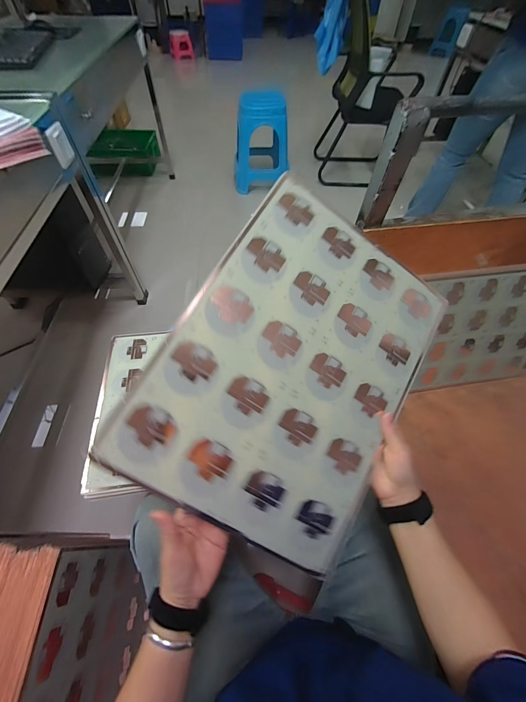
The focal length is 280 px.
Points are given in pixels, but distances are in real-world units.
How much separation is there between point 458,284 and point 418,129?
35.0 centimetres

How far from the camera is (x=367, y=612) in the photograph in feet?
1.421

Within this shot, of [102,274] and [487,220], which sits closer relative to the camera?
[487,220]

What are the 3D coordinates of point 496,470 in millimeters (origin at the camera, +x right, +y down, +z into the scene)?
(545, 278, 652)

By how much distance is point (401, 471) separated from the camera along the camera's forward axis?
37.6cm

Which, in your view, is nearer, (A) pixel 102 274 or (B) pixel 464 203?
(A) pixel 102 274

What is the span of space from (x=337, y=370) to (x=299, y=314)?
9.4 centimetres

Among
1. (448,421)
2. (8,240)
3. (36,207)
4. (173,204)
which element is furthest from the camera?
(173,204)

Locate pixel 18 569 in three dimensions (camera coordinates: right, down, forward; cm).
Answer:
(-37.0, 33.1, 42.3)

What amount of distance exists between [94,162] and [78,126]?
3.304ft

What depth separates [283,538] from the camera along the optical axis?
1.132ft

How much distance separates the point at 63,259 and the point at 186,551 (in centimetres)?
115.7

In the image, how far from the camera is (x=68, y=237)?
3.431ft

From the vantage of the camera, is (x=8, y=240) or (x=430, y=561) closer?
(x=430, y=561)

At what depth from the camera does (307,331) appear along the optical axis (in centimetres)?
38.7

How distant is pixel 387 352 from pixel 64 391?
112.1cm

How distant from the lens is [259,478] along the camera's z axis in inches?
13.71

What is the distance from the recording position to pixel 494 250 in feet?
2.054

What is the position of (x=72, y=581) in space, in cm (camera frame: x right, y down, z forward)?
(-31.5, 38.0, 46.0)

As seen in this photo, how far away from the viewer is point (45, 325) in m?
1.110

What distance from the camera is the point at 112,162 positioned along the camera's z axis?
1720mm

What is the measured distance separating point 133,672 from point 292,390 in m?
0.347

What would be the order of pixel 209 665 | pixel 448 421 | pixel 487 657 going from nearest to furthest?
pixel 487 657 → pixel 209 665 → pixel 448 421
